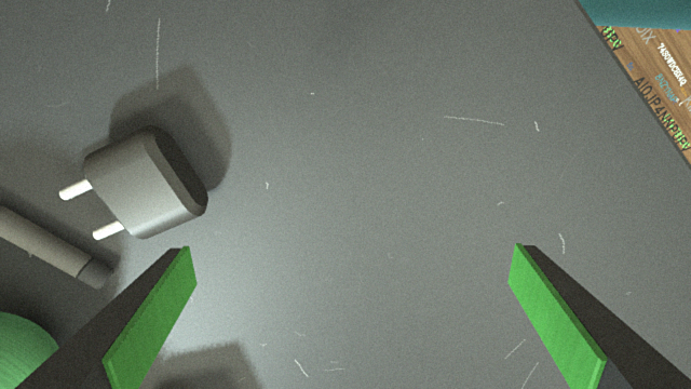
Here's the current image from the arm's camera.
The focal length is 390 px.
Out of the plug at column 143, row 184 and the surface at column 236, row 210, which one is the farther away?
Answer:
surface at column 236, row 210
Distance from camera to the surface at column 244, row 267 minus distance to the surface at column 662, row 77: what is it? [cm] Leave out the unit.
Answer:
-55.6
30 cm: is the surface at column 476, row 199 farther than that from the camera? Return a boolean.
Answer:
False
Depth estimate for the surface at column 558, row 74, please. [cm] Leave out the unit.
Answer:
13.8
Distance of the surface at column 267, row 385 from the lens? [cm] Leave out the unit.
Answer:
20.3
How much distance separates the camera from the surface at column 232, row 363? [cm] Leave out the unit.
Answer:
19.7
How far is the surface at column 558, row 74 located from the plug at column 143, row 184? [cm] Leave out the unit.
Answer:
15.0
